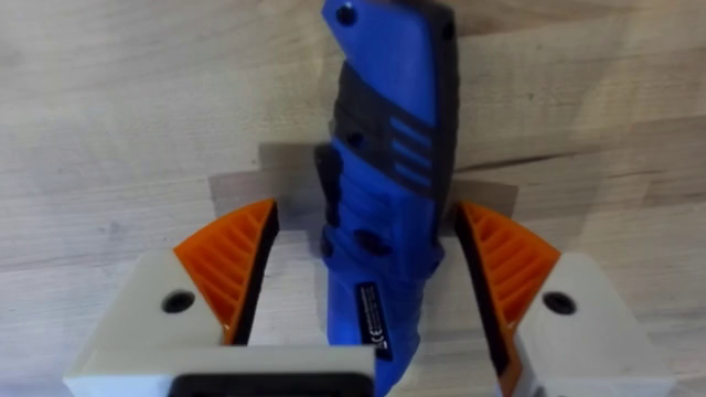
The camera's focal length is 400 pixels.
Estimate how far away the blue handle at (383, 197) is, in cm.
18.0
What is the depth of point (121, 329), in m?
0.12
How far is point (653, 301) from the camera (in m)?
0.23
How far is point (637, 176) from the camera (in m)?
0.19
